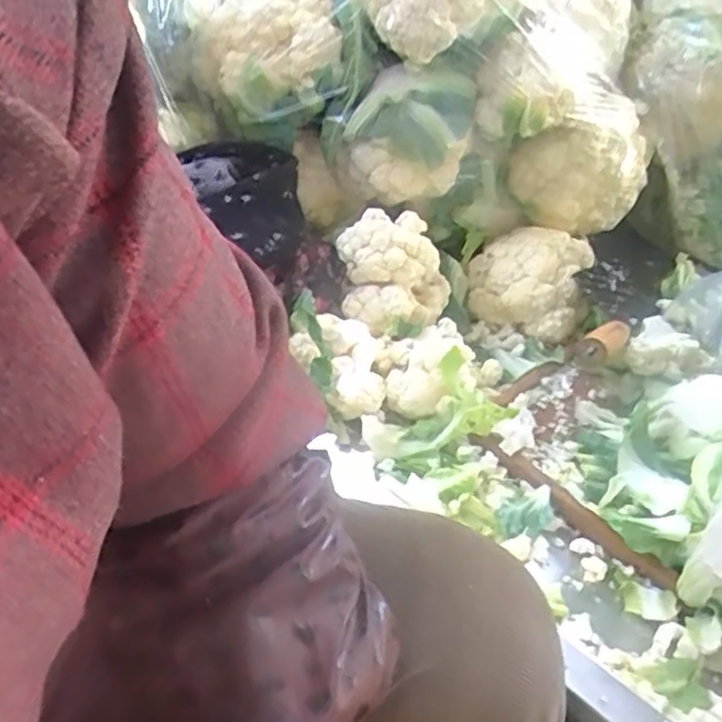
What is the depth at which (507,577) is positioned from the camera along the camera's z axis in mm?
379

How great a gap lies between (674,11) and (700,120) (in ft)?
0.403

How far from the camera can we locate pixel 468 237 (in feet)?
2.497

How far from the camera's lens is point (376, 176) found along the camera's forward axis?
708mm

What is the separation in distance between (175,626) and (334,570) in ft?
0.236

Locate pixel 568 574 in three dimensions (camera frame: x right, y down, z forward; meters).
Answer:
(0.168, 0.173, 0.570)

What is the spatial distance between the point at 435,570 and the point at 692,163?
1.695 feet

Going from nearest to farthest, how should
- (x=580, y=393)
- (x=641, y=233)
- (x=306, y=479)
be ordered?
(x=306, y=479)
(x=580, y=393)
(x=641, y=233)

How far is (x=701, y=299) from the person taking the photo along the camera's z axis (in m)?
0.710

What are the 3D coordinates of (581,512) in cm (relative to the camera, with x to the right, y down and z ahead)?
(18.3, 12.6, 58.5)

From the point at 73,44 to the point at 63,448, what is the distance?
0.109 metres

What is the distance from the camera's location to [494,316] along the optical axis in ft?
2.458

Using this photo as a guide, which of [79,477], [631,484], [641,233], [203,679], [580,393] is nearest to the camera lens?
[79,477]

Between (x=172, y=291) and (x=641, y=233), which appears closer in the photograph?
(x=172, y=291)

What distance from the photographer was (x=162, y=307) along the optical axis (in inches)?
9.79

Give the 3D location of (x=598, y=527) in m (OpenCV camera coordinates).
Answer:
(0.195, 0.137, 0.578)

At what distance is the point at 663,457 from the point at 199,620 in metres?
0.457

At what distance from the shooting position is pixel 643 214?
79.1cm

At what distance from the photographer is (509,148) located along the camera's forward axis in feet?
2.250

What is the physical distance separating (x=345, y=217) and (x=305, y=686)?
56.2 cm

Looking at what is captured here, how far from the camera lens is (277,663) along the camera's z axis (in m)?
0.296

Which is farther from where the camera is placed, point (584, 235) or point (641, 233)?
point (641, 233)

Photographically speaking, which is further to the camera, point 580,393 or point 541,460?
point 580,393
